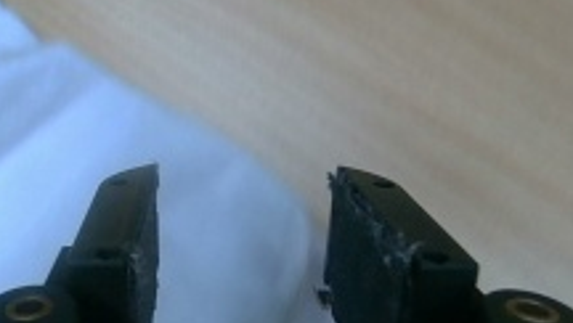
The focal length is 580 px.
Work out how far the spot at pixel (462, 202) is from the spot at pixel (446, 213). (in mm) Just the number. 6
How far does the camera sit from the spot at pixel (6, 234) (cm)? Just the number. 14.9
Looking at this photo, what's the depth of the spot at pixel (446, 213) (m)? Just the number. 0.174
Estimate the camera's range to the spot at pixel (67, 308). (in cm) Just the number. 6.7
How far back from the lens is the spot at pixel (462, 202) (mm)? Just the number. 176
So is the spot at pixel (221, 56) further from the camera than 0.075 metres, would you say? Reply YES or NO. YES.
